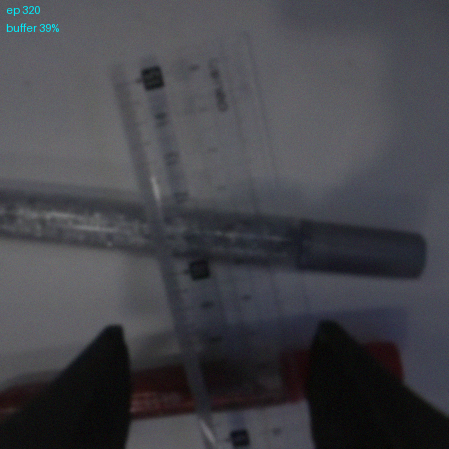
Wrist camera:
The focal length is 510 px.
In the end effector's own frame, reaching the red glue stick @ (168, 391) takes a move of 13 mm to the left, 28 mm down and 14 mm forward.
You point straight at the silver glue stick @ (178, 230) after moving 9 mm to the left and 17 mm up.
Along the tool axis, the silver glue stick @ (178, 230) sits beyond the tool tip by 24 mm.
